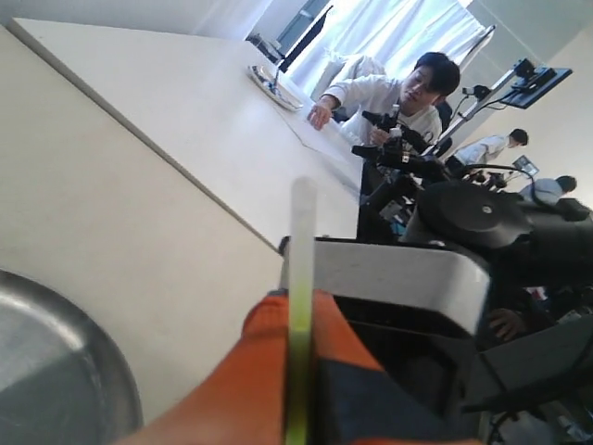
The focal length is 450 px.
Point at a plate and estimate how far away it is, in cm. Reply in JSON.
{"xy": [260, 74], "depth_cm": 168.8}
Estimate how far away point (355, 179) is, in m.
1.587
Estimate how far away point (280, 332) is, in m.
0.092
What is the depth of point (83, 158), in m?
0.623
